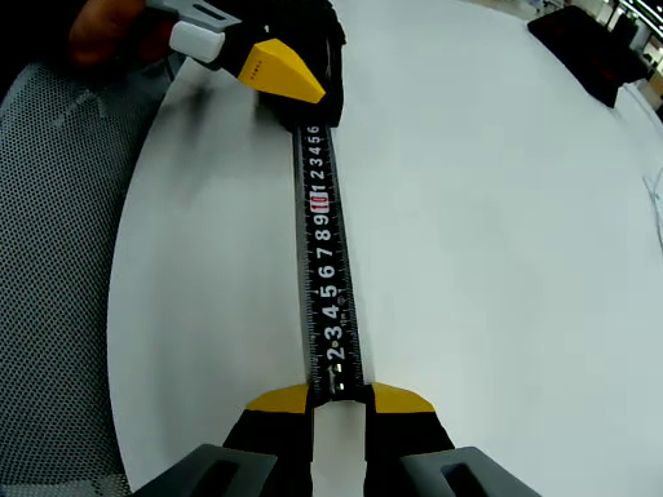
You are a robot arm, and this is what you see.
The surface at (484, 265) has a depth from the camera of 14.3 centimeters.
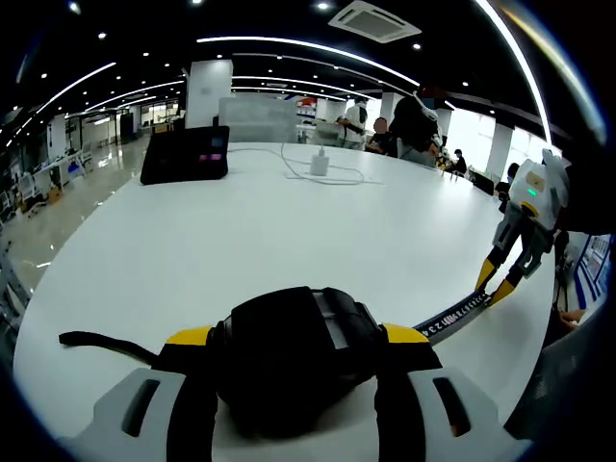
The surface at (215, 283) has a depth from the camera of 18.6 centimeters.
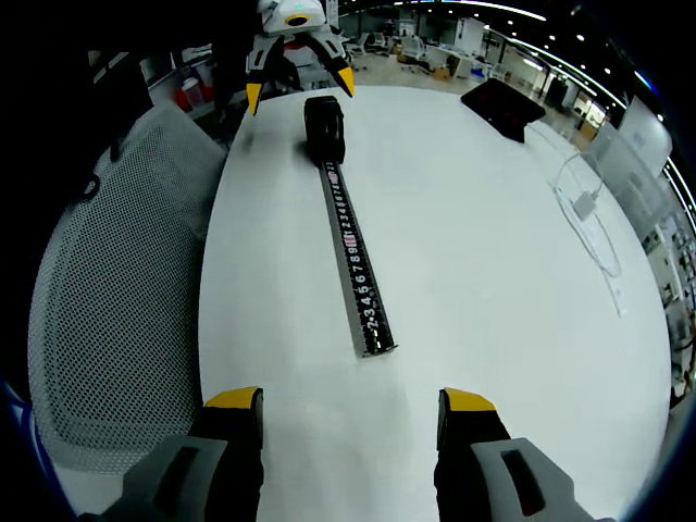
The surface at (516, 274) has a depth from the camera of 20.1 centimeters.
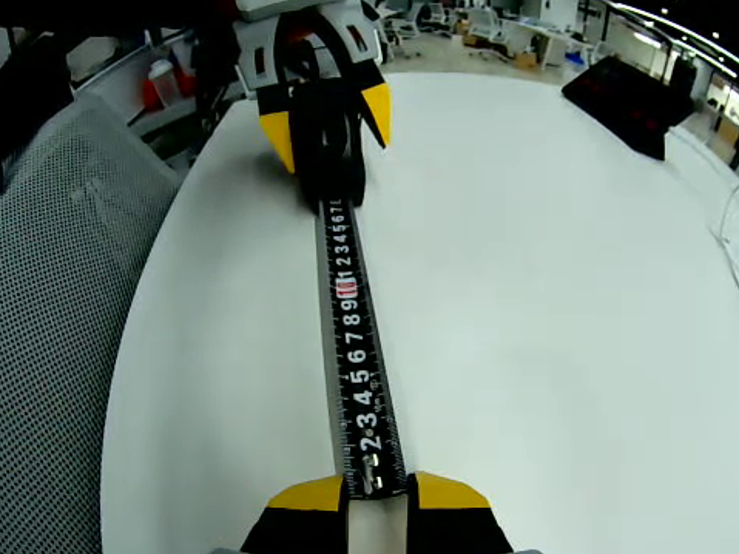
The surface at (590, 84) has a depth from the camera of 40.9 centimeters.
